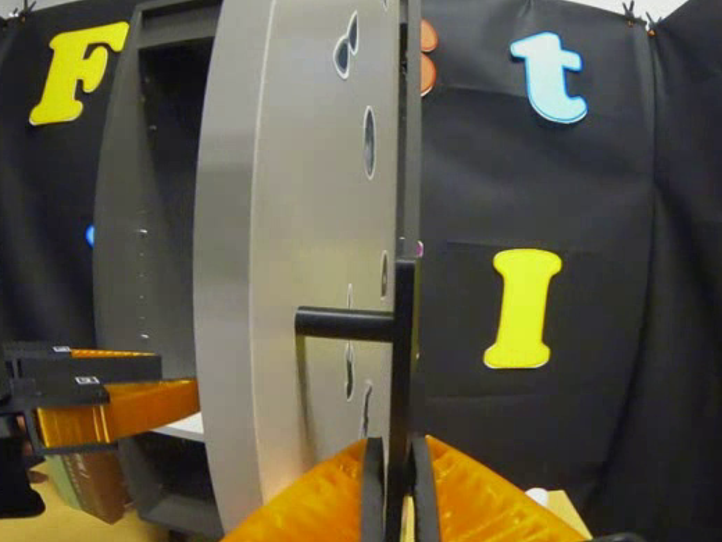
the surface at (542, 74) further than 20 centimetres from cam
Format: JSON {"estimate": true}
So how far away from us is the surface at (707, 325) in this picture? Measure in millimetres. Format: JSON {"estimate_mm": 293}
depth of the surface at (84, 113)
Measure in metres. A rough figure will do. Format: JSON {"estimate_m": 0.40}
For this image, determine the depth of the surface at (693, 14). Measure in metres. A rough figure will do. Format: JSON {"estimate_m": 0.27}
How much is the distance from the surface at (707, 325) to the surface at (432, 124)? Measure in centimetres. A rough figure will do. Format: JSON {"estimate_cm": 31}
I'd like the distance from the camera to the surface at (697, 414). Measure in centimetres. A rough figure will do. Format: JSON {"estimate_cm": 29}
